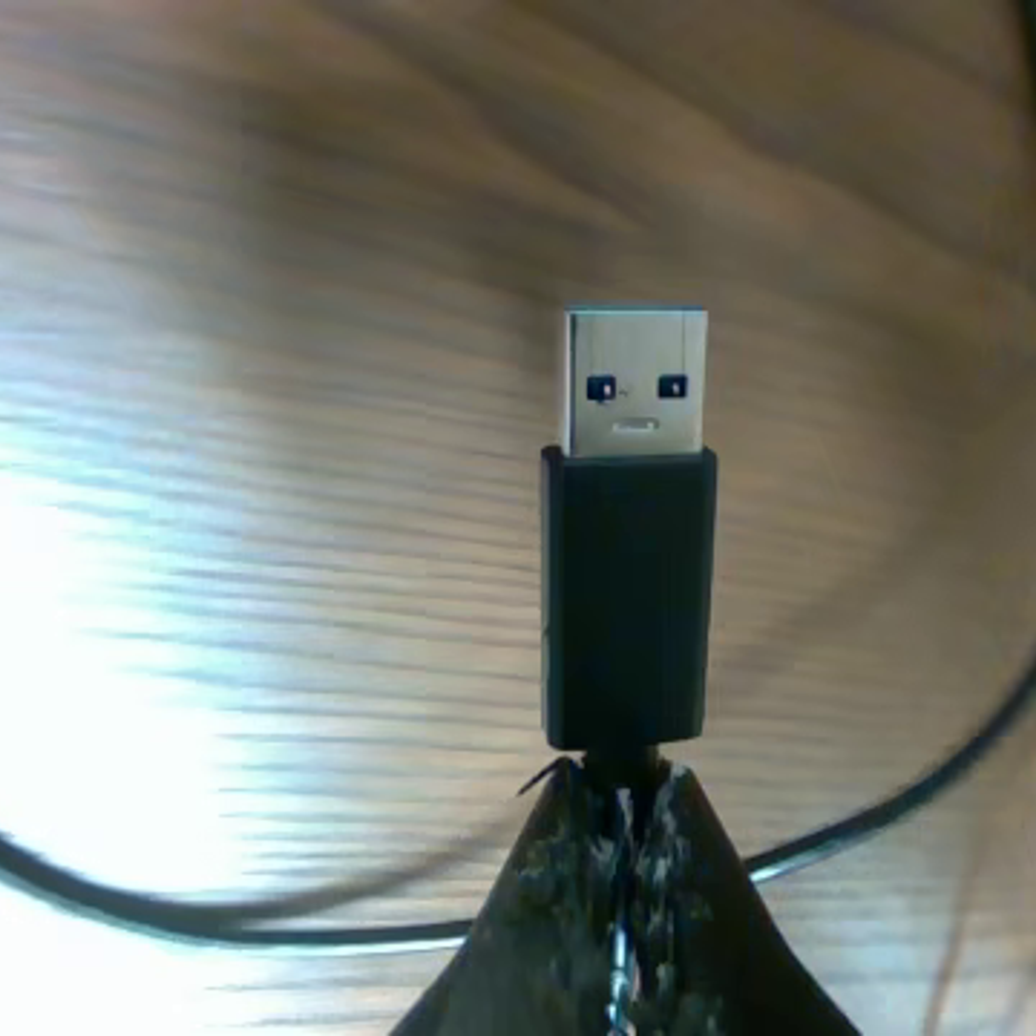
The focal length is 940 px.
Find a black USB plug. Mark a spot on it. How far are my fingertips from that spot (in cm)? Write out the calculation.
Where the fingertips would meet: pixel (599, 857), depth ≈ 9.5 cm
Black USB plug: pixel (631, 470), depth ≈ 9.0 cm
Forward = object depth - fingertip depth = 9.0 - 9.5 = -0.5 cm
Right of the fingertips ≈ 0.3 cm
Down from the fingertips ≈ -3.9 cm
Straight-line distance = sqrt(forward^2 + right^2 + down^2) = sqrt((-0.5)^2 + 0.3^2 + (-3.9)^2) = 3.9 cm
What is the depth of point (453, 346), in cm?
15.2
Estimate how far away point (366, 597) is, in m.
0.159
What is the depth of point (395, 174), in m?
0.141
